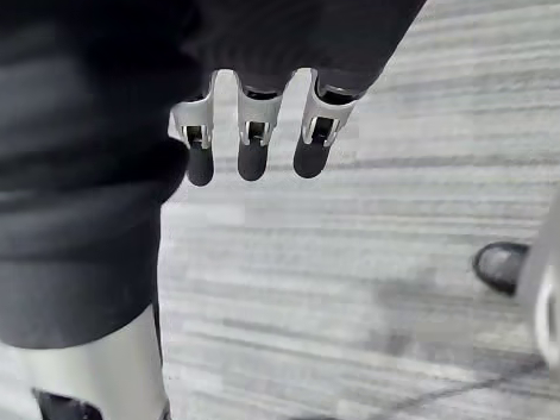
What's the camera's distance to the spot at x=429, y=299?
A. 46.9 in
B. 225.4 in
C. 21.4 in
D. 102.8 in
C.

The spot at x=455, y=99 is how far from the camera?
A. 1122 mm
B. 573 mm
B.

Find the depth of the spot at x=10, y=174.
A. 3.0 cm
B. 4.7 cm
B.

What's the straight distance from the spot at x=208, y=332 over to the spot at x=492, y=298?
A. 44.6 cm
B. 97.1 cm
A.

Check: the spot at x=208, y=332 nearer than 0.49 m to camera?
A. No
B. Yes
A.

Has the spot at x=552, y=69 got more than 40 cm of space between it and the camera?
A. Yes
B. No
A.

